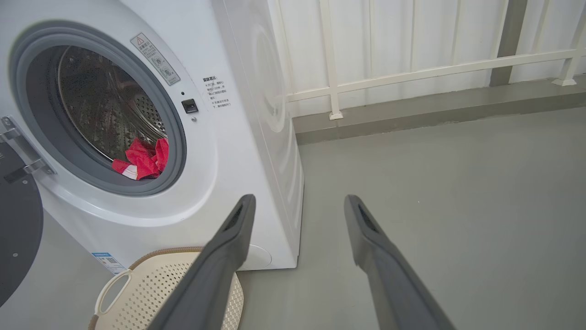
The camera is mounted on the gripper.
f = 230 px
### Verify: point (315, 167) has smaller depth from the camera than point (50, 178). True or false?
False.

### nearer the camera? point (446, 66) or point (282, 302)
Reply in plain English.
Point (282, 302) is in front.

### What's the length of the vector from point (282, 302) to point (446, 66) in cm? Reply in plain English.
Estimated: 126.0cm.

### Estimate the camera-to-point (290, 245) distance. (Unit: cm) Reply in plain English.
Maybe 53.2cm.

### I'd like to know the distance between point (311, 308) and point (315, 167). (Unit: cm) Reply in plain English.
~60.3cm

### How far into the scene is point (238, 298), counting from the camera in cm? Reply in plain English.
48.8cm or so.

